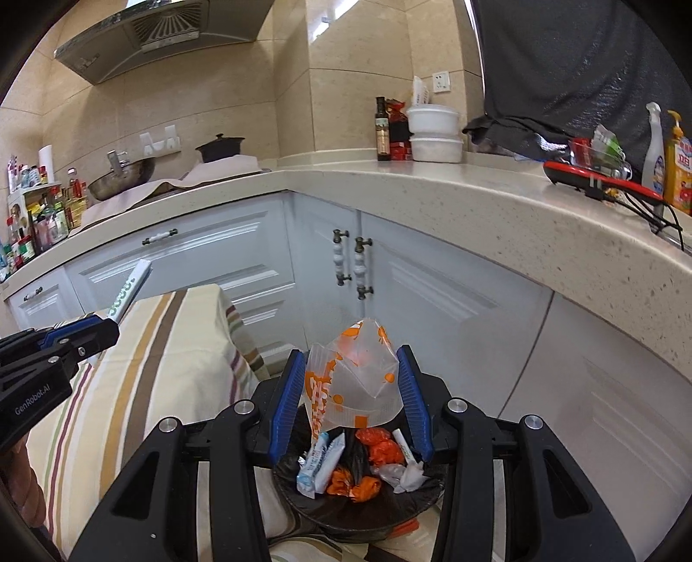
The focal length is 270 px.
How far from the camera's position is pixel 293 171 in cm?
62.3

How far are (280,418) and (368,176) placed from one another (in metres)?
0.327

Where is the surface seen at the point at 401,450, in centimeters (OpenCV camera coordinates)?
(9.1, 28.2, 40.2)

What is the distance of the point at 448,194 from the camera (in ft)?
0.740

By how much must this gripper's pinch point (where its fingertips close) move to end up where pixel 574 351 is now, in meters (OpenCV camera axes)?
(0.199, 0.018, 0.039)

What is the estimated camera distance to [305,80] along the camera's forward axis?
2.278ft

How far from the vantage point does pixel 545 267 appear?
0.157 m

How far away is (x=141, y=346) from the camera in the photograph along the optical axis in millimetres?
306

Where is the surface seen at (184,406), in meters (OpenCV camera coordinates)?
(-0.176, 0.122, 0.221)

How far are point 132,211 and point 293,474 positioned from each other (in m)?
0.748

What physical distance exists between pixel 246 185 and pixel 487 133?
0.717m

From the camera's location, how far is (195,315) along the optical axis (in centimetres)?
37.9

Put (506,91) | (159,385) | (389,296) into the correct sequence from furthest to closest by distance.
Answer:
(506,91) → (389,296) → (159,385)

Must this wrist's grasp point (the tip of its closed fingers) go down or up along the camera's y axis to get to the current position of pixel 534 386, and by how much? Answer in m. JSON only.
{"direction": "down", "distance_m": 0.064}

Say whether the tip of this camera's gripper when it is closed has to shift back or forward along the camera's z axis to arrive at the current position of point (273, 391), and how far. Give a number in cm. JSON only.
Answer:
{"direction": "back", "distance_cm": 4.4}

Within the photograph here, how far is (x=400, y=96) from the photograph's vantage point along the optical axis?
83.0 cm

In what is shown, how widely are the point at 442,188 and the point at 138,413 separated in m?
0.402

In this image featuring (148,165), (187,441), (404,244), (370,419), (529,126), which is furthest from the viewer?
(148,165)

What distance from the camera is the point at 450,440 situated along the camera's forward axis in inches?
2.52

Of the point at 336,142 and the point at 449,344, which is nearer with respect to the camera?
the point at 449,344

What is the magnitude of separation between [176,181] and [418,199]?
72.5cm

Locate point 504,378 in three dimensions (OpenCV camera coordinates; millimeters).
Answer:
(176, 100, 255)

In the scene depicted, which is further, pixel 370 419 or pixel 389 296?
pixel 389 296

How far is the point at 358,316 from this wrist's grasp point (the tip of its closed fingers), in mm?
448

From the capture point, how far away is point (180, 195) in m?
0.583

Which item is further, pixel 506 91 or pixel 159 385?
pixel 506 91

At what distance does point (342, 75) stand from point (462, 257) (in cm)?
85.0
